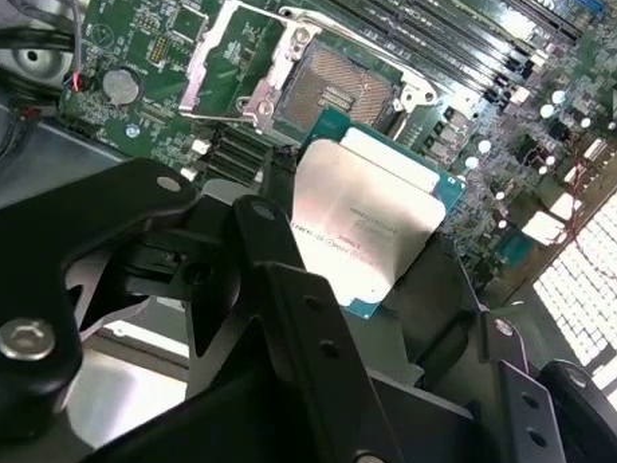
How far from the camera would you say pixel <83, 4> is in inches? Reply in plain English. Estimated at 11.7 in.
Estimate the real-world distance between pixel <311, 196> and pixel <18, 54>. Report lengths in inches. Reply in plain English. My estimate is 10.2 in.
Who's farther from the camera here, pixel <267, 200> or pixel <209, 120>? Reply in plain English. Pixel <209, 120> is farther.
